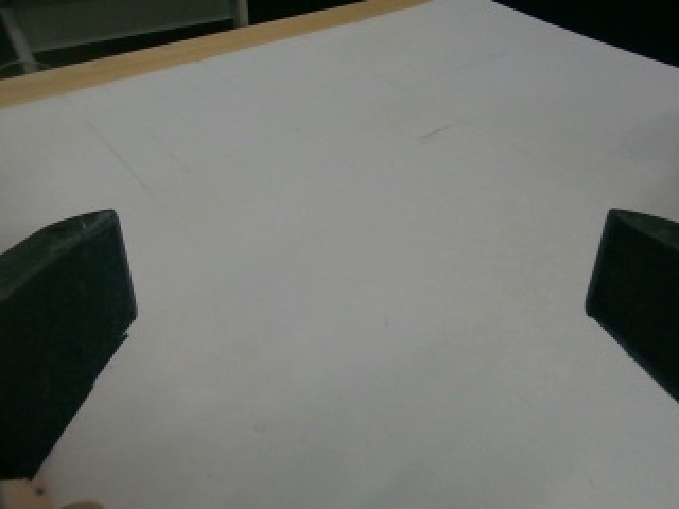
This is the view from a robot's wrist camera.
1. For point (281, 104) and point (425, 486), whose distance to the camera is larger?
point (281, 104)
2. Estimate depth: point (416, 427).
19.1 cm
3. What's the distance from my viewpoint to point (633, 126)?
38.9 cm
4. How much is the distance from point (281, 104) to point (416, 427)?
27.8 cm
5. Tell me the distance between the camera and point (128, 234).
25.8 cm
6. camera to point (414, 310) distance pls
23.4 cm
7. camera to point (554, 293) distance pls
24.8 cm
8. Length of the straight line joining point (554, 293) and point (425, 486)?
13.0 cm
